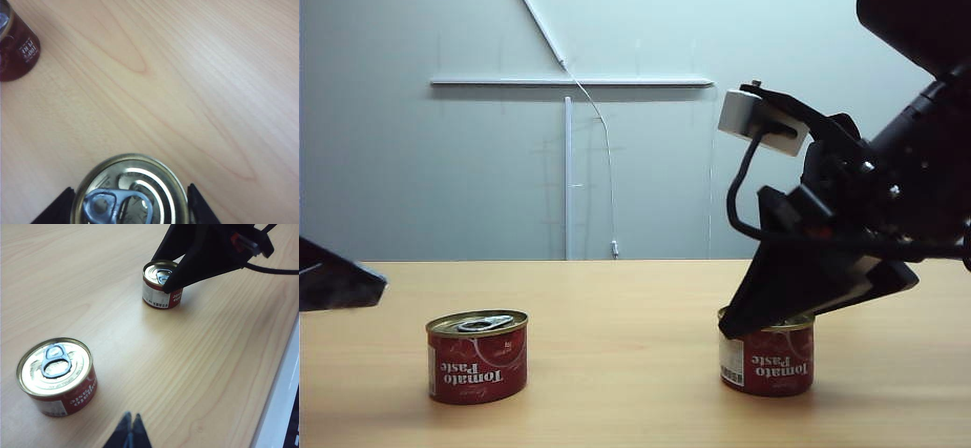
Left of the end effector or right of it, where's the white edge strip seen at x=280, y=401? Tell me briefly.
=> Confirmed: right.
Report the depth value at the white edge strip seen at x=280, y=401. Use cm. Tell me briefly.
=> About 19.2 cm from the camera.
